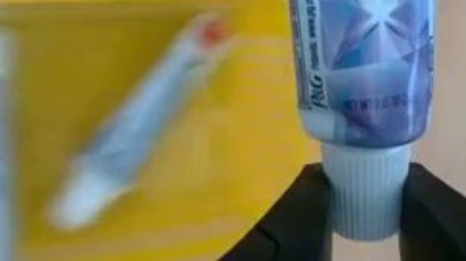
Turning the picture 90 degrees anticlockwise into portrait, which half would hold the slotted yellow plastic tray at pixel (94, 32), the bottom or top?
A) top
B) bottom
B) bottom
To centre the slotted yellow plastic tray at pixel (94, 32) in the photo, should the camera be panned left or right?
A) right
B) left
B) left
